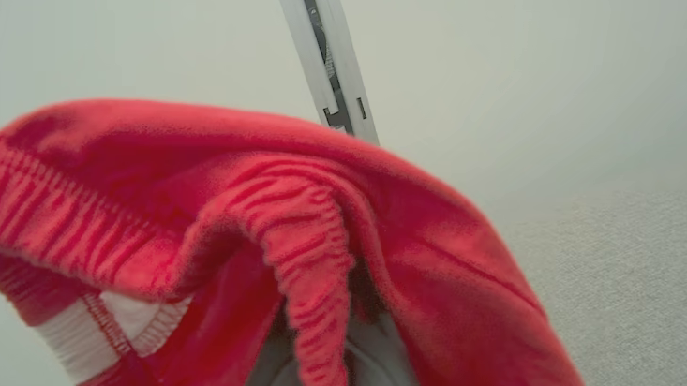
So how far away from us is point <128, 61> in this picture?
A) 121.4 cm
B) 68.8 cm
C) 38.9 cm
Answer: B) 68.8 cm
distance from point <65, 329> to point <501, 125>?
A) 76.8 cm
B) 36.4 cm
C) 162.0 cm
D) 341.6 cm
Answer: A) 76.8 cm
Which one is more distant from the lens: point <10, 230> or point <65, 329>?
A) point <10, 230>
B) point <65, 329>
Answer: B) point <65, 329>
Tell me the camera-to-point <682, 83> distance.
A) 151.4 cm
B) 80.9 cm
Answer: B) 80.9 cm
